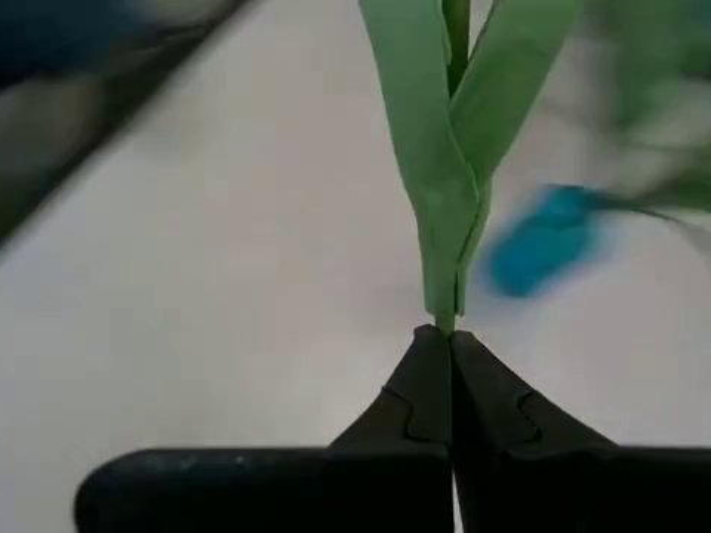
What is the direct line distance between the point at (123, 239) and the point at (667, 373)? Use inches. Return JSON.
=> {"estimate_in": 17.5}
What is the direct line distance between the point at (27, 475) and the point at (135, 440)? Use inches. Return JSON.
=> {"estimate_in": 2.3}
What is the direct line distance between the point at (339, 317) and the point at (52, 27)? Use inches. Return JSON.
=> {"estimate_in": 12.8}
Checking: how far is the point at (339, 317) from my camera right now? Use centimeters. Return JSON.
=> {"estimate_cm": 35.8}
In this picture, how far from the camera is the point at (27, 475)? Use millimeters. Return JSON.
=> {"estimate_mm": 294}
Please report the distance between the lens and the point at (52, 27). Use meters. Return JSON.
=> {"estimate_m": 0.403}
